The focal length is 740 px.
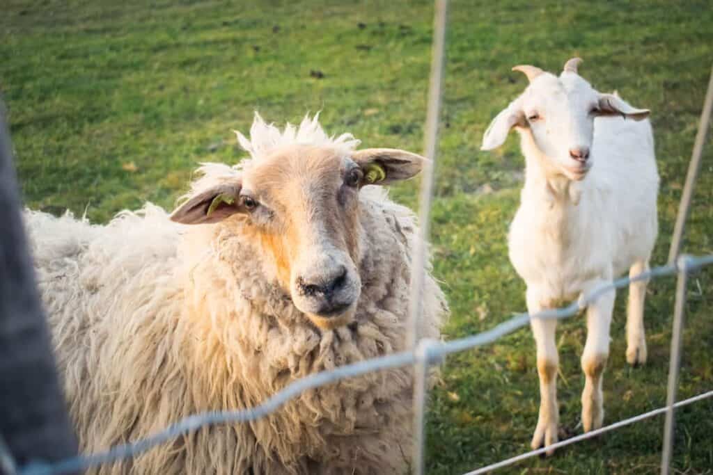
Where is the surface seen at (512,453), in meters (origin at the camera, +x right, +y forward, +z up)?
(0.74, 3.53, -1.03)

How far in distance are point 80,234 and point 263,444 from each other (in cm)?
145

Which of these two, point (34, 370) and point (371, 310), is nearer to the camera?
point (34, 370)

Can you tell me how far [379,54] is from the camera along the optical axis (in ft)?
26.6

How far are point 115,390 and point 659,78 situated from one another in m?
6.20

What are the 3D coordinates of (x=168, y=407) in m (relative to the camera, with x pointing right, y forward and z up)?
(-0.71, 2.80, -0.64)

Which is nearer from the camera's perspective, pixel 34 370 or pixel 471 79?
pixel 34 370

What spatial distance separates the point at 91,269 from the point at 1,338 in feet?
7.58

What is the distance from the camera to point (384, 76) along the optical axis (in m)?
7.59

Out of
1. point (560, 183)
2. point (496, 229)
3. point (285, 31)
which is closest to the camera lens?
point (560, 183)

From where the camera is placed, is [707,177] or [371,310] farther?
[707,177]

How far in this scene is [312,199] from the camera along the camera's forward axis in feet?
8.62

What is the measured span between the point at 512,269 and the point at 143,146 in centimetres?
342

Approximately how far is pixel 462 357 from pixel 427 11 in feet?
20.0

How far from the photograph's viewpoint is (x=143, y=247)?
3.29m

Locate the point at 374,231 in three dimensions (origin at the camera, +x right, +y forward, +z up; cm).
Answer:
(7, 295, 2)

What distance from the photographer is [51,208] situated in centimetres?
552

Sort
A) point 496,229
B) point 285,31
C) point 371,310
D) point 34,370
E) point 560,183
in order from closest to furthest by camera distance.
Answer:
point 34,370 < point 371,310 < point 560,183 < point 496,229 < point 285,31

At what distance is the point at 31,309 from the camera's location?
1032 mm

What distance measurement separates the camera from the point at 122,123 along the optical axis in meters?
6.82

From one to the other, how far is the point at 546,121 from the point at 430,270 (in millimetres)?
845

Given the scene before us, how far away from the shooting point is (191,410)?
282 centimetres

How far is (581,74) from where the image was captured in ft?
24.0
